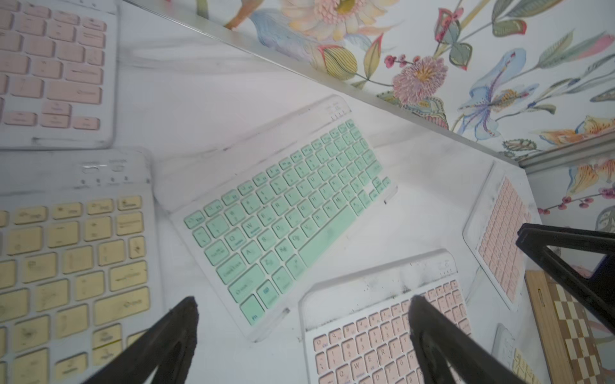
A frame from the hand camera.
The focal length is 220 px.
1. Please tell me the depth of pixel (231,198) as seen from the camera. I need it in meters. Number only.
0.197
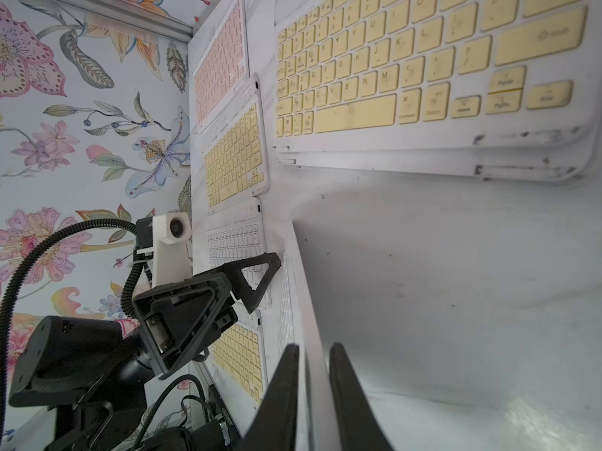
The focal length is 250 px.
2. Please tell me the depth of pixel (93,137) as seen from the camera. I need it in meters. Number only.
0.569
